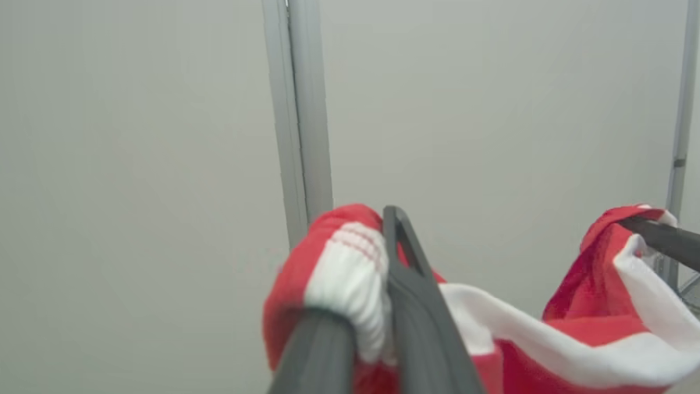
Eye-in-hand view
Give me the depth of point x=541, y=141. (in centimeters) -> 69.7 cm
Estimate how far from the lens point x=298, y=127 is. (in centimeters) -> 49.2 cm
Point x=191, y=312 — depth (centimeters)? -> 47.0 cm
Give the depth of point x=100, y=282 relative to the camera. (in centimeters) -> 42.0 cm
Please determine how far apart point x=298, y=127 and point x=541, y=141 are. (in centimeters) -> 47.4 cm
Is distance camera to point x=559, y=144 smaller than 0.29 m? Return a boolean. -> false
